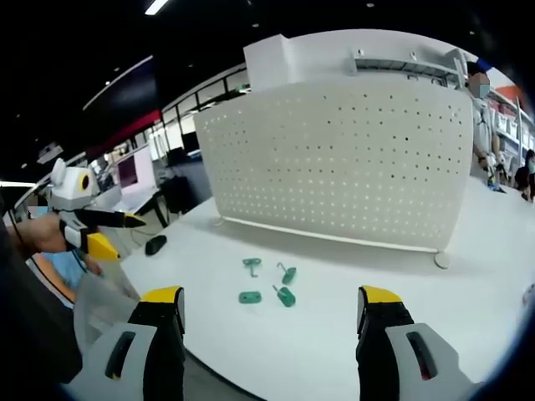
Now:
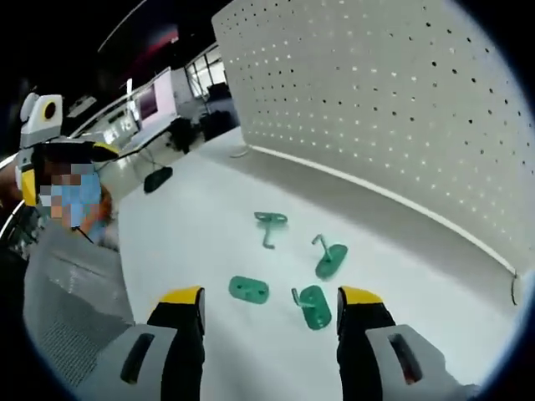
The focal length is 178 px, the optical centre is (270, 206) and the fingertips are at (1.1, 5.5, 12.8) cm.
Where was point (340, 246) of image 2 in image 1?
[293, 268]
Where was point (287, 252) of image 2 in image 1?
[265, 277]
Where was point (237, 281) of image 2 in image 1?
[243, 294]
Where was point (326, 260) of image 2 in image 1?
[287, 275]
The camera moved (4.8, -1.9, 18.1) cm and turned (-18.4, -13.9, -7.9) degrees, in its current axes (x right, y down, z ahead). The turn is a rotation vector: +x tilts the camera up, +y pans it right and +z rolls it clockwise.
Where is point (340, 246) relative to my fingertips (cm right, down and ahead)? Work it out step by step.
Match in image 1: (293, 268)
Lens distortion: too large to triangulate
Depth by eye ≈ 18.4 cm
Right of the camera ≈ 7.8 cm
Down from the camera ≈ 4.4 cm
Offset = (right, down, depth) − fingertips = (7.8, 4.4, 18.4) − (1.1, 5.5, 12.8) = (6.7, -1.1, 5.6) cm
Between the fingers? no
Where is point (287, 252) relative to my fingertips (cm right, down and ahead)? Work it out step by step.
Match in image 1: (265, 277)
Lens distortion: too large to triangulate
Depth by eye ≈ 20.0 cm
Right of the camera = (x − centre x) × depth ÷ focal length = (287 − 270) × 20.0 ÷ 178 = 1.9 cm
Down from the camera = (y − centre y) × depth ÷ focal length = (252 − 206) × 20.0 ÷ 178 = 5.2 cm
Offset = (right, down, depth) − fingertips = (1.9, 5.2, 20.0) − (1.1, 5.5, 12.8) = (0.8, -0.3, 7.2) cm
Between the fingers? no
